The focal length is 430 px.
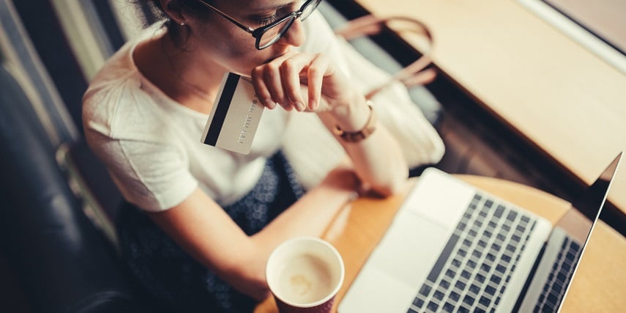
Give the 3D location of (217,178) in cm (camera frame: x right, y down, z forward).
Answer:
(-22, 5, 102)

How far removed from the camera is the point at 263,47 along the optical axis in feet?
2.41

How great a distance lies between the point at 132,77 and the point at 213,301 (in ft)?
1.97

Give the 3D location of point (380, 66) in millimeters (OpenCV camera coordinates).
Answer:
(209, -279, 1335)

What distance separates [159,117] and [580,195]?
2.73 ft

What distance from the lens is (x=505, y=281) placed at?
81 cm

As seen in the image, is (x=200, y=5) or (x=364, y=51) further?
(x=364, y=51)

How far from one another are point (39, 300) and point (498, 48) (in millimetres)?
1222

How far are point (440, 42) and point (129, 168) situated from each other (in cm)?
85

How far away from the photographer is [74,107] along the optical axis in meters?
1.80

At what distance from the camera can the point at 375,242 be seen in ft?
3.02

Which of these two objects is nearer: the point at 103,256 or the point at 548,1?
the point at 103,256

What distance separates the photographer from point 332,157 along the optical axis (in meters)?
1.29

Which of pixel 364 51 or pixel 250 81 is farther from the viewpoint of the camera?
pixel 364 51

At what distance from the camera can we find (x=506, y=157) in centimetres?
152

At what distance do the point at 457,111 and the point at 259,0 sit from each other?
3.53 feet

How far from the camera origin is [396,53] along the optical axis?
1461 millimetres

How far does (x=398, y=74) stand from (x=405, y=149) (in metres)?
0.21

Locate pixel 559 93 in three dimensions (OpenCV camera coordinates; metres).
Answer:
(0.61, -0.16, 1.06)

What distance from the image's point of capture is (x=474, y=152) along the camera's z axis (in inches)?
61.6

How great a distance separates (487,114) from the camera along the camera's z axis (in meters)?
1.13

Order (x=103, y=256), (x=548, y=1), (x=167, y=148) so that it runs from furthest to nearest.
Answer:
(x=548, y=1), (x=103, y=256), (x=167, y=148)

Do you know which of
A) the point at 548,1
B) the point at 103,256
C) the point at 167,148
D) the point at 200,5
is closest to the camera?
the point at 200,5
